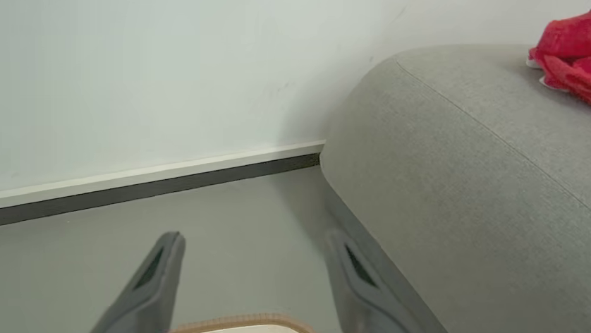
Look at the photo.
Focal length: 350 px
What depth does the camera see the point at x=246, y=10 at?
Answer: Depth: 0.529 m.
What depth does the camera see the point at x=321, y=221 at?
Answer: Depth: 0.697 m.
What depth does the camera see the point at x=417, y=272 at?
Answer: Depth: 0.495 m.
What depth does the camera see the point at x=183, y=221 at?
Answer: Depth: 0.616 m.
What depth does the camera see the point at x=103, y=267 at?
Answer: Depth: 0.504 m.
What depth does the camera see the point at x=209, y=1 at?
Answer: Depth: 0.491 m.
